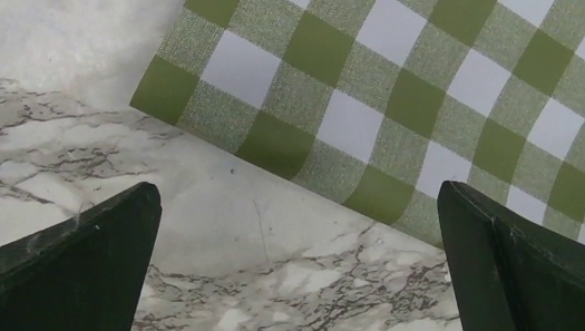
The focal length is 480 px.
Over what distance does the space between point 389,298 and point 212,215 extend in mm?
99

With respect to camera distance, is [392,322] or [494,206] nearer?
[494,206]

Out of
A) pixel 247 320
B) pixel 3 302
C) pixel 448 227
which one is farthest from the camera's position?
pixel 247 320

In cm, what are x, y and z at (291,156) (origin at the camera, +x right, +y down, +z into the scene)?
(0.0, -0.4, 19.1)

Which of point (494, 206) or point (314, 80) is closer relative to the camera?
point (494, 206)

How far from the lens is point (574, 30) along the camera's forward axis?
0.717 feet

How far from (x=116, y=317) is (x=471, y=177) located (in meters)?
0.161

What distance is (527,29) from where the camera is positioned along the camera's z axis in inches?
8.43

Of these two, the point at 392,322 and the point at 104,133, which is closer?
the point at 104,133

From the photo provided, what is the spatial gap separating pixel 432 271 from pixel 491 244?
0.482ft

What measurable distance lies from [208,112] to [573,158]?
0.182 meters

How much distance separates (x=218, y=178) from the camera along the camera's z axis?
0.215m

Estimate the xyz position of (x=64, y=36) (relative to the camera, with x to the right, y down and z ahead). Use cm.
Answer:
(-8.9, -5.1, 19.1)

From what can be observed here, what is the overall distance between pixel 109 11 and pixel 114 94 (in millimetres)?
33

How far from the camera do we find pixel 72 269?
0.330ft

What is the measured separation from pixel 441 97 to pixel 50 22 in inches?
6.53

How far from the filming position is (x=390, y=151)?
0.204m

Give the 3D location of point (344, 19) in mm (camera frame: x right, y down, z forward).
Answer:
(22, -62, 201)

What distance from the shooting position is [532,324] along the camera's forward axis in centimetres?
8.6

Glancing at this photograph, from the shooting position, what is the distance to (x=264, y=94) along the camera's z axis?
0.189 m

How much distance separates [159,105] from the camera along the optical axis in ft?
0.581

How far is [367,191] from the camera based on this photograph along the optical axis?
201 millimetres

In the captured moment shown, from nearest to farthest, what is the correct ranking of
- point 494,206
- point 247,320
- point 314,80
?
point 494,206 < point 314,80 < point 247,320
